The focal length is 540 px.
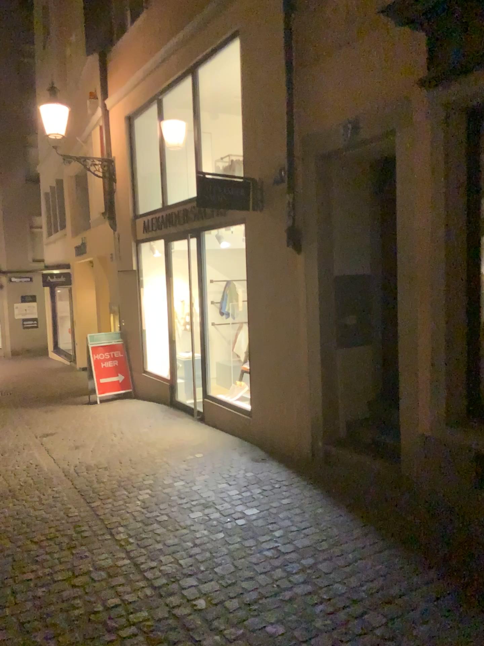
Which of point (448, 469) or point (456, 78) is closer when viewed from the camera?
point (456, 78)

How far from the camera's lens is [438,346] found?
3.63 m

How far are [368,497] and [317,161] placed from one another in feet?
9.14

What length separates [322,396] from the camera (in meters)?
4.83

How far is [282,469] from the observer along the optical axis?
4855 millimetres

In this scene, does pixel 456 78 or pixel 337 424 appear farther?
pixel 337 424

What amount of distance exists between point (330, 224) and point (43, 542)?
3.36 meters

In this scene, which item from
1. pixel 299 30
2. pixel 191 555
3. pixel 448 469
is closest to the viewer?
pixel 191 555

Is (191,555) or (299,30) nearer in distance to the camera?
(191,555)

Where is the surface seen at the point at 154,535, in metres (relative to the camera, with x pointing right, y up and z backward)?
(-0.60, -1.50, -3.67)

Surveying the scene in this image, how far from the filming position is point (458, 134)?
11.1 ft

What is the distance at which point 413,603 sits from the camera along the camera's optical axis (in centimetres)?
266

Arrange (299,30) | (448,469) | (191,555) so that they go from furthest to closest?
(299,30), (448,469), (191,555)

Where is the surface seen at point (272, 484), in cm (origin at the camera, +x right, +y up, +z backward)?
(26, -141, -448)

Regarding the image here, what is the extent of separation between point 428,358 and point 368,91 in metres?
2.03

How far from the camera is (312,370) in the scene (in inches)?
192

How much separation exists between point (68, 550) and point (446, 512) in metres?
2.51

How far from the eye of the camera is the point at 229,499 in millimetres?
4223

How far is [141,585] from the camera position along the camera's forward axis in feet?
9.92

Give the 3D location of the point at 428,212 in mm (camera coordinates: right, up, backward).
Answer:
(1261, 698, -3600)

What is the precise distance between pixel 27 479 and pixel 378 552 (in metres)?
3.20

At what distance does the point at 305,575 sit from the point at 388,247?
2987 millimetres

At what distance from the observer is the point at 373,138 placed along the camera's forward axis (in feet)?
13.4
